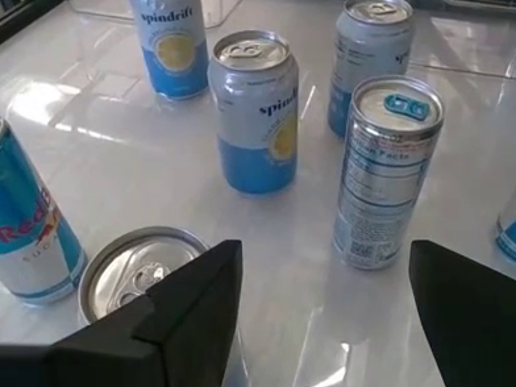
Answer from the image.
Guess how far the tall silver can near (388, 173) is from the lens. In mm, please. About 246 mm
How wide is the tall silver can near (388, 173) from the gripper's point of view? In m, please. About 0.050 m
